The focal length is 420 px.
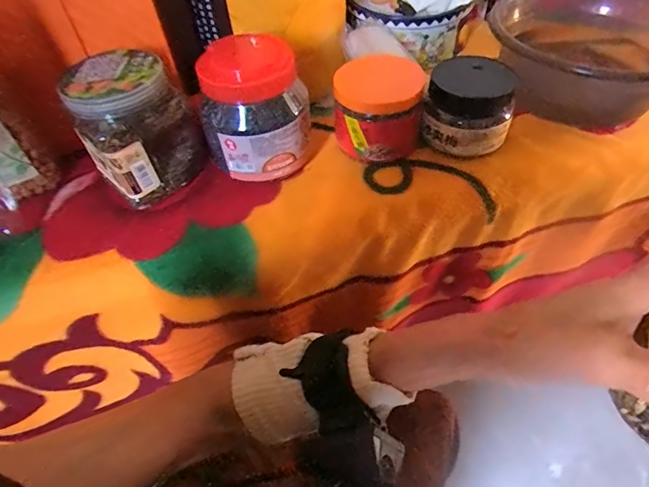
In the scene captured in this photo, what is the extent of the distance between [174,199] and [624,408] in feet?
1.410

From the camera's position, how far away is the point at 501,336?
22.8 cm

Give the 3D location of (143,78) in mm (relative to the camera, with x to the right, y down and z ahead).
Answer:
(-170, -155, 396)

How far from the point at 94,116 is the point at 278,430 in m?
0.319

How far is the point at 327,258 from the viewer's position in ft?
1.537

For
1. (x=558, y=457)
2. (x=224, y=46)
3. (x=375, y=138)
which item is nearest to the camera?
(x=224, y=46)

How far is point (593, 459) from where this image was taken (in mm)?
1018

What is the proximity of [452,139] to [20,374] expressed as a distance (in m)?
0.547

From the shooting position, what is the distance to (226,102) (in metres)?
0.407

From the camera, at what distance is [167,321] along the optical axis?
470mm

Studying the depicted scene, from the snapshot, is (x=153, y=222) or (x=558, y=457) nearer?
(x=153, y=222)

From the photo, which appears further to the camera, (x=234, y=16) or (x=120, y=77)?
(x=234, y=16)

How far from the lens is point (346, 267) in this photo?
484mm

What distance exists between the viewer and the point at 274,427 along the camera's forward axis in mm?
300

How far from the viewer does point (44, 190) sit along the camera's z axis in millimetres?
486

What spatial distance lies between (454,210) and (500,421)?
2.861 feet

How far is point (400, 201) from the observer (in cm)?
46.1

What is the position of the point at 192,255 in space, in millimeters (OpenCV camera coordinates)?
(-134, 12, 429)

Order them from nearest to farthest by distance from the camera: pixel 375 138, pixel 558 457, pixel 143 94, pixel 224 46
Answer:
pixel 143 94 < pixel 224 46 < pixel 375 138 < pixel 558 457

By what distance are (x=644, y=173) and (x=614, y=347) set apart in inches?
16.99

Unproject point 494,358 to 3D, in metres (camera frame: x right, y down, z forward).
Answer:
(0.095, 0.064, 0.235)

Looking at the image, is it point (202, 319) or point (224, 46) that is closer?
point (224, 46)

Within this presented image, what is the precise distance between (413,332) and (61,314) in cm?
34.7
